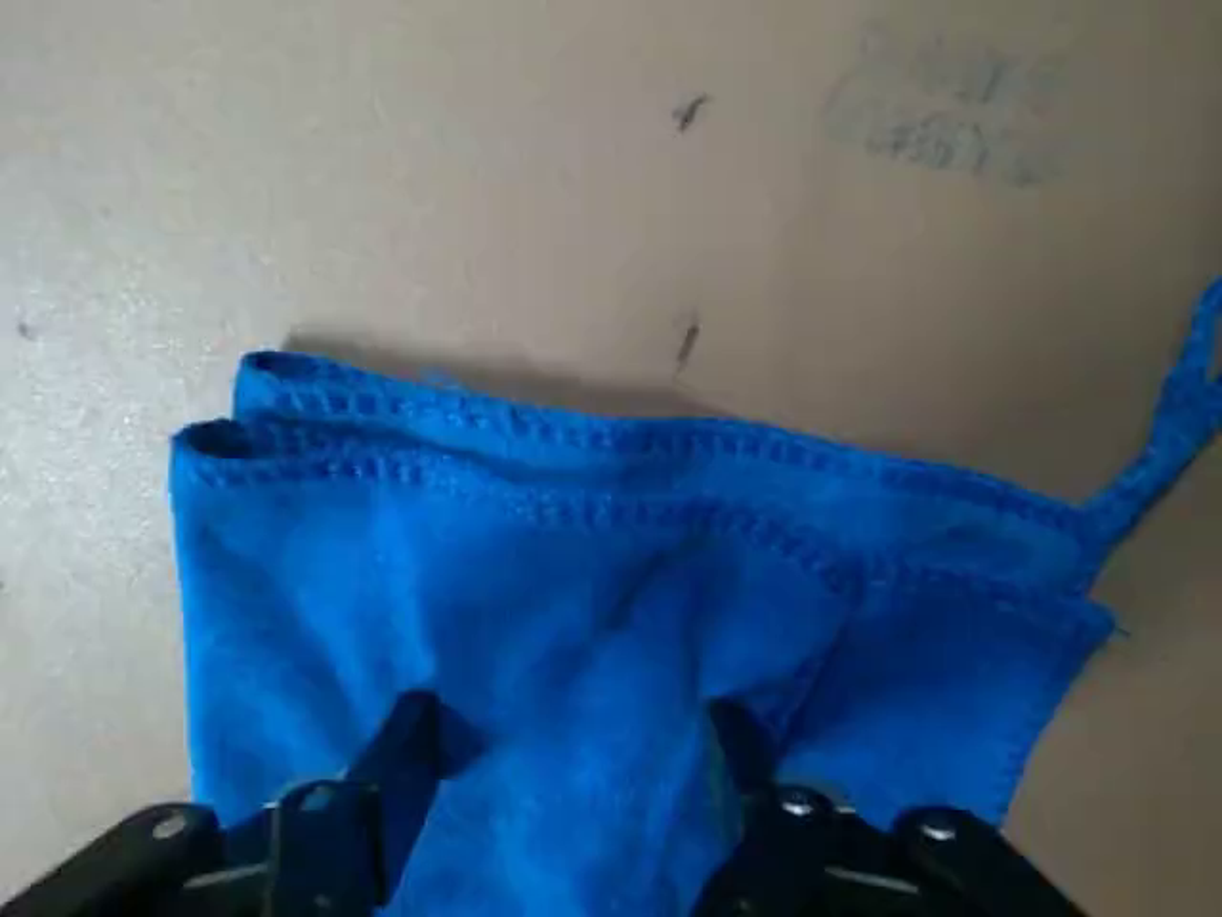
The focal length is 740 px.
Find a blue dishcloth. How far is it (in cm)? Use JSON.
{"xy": [583, 577], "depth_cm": 13.2}
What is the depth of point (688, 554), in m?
0.133
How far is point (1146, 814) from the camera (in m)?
0.161
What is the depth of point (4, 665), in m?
0.158
